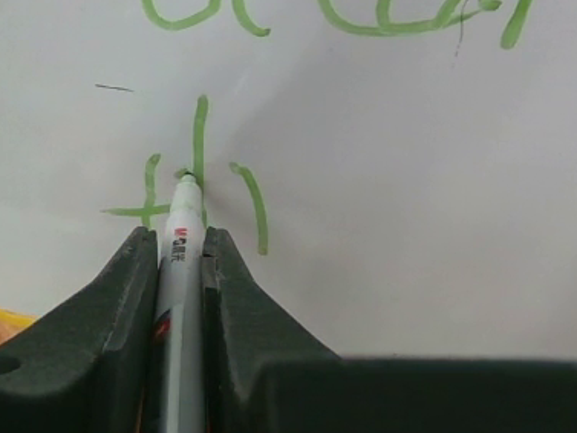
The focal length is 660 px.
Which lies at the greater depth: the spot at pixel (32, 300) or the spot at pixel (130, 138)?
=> spot at pixel (32, 300)
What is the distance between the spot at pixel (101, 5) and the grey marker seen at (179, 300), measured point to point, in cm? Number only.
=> 8.8
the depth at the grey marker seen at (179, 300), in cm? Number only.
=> 11.6
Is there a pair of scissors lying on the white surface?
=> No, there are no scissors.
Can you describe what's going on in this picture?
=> A dark gripper holds a pale marker with its tip against a white surface marked with green strokes.
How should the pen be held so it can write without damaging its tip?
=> Grip the barrel firmly and press lightly.
